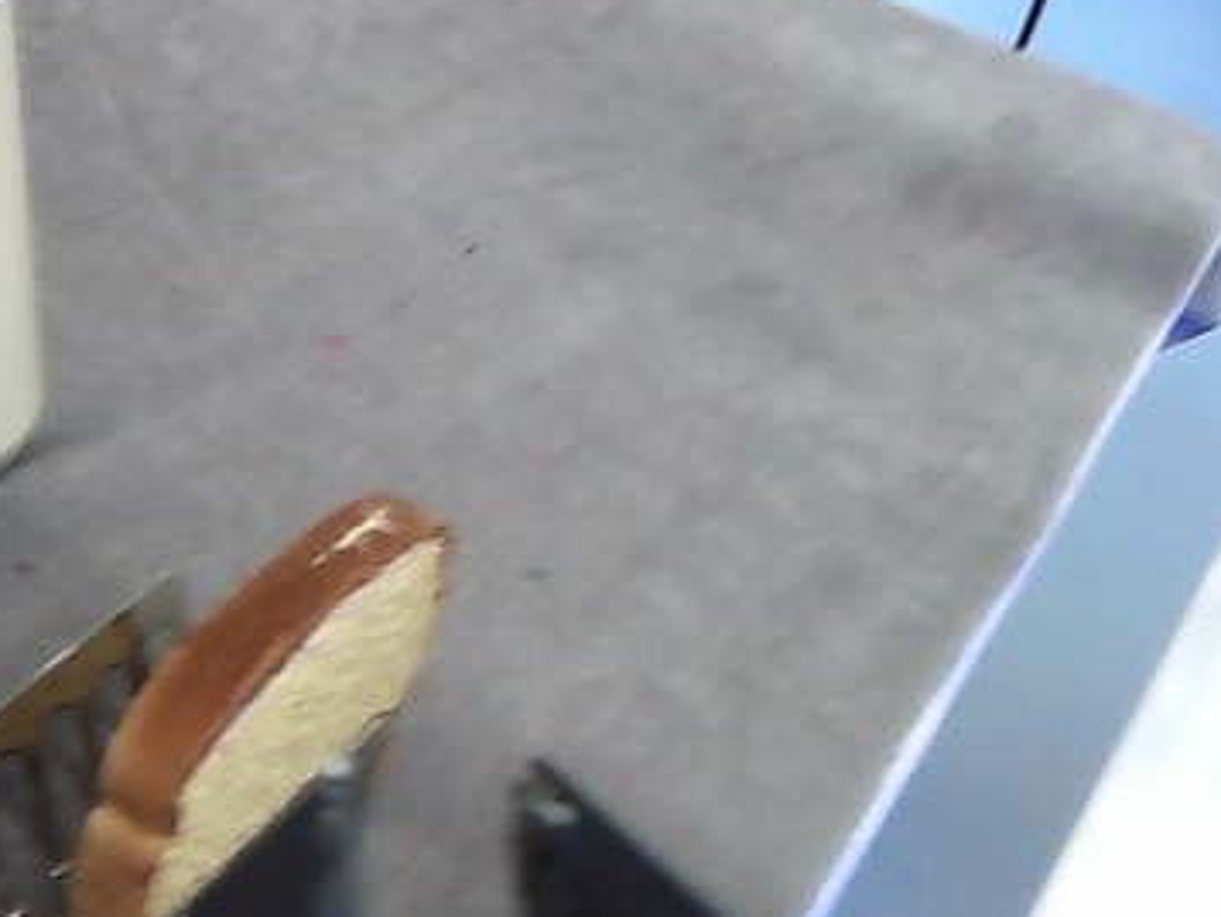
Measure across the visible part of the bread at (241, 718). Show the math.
Physical span ≈ 10.5 cm
Edges: (76, 874), (445, 527)
Span in pixels = √((445 - 76)² + (874 - 527)²) = 507 px
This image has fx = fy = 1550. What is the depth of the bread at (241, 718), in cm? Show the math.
Depth = focal length · physical span / span in pixels = 1550 · 10.5 / 507 = 32.1 cm
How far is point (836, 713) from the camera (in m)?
0.49
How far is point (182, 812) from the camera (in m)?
0.29
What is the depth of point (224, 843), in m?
0.33
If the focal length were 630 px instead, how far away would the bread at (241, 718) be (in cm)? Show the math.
Depth = focal length · physical span / span in pixels = 630 · 10.5 / 507 = 13.0 cm
